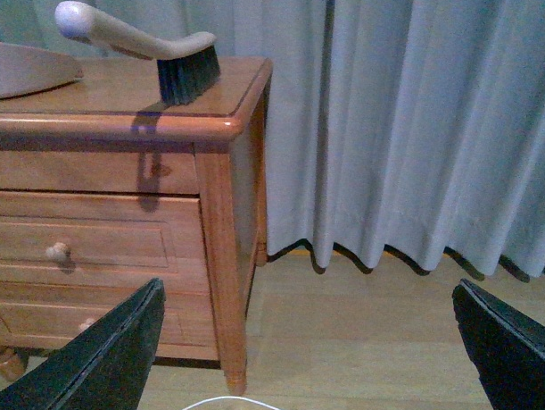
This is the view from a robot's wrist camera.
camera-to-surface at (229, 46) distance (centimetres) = 68.9
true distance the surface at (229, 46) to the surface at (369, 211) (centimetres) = 46.6
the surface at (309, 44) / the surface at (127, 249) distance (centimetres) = 49.0
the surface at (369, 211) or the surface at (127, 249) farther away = surface at (369, 211)
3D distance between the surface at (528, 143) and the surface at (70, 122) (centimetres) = 78.6
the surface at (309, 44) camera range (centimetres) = 66.9
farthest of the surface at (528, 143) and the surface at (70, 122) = surface at (528, 143)
